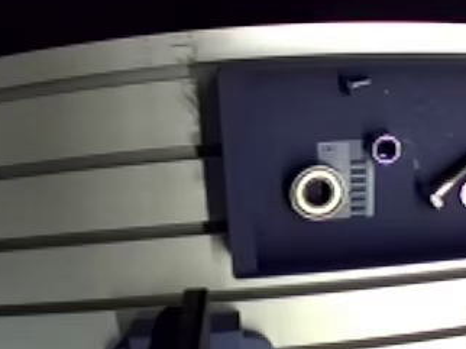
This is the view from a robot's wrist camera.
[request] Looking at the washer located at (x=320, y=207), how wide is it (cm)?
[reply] 3.4 cm, roughly.
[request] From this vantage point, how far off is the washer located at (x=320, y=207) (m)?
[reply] The washer located at (x=320, y=207) sits about 0.336 m away.
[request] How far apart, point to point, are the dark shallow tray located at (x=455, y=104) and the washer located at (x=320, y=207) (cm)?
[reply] I get 10.9 cm.
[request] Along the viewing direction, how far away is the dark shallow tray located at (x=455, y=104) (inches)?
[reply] Roughly 12.8 in from the viewpoint.
